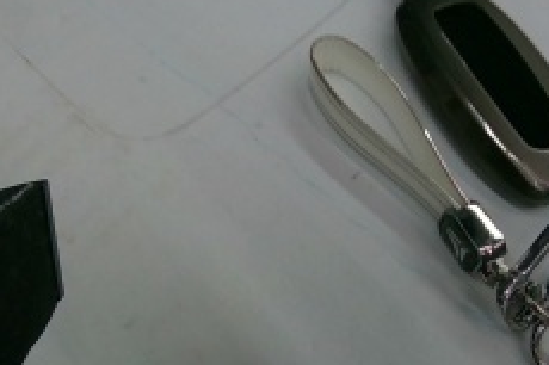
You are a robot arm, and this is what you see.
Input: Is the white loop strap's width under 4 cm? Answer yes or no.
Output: yes
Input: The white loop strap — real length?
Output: approximately 7.2 cm
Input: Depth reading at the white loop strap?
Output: approximately 15.4 cm
